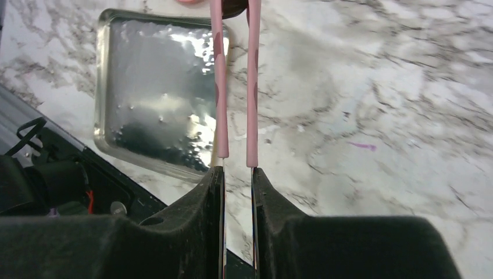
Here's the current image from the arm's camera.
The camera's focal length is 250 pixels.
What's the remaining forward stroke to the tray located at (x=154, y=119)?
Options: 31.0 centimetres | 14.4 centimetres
14.4 centimetres
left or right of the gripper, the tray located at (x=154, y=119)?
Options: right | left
left
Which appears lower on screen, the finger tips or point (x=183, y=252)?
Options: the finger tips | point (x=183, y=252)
point (x=183, y=252)
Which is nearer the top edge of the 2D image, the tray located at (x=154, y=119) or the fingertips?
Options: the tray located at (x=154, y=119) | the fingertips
the tray located at (x=154, y=119)
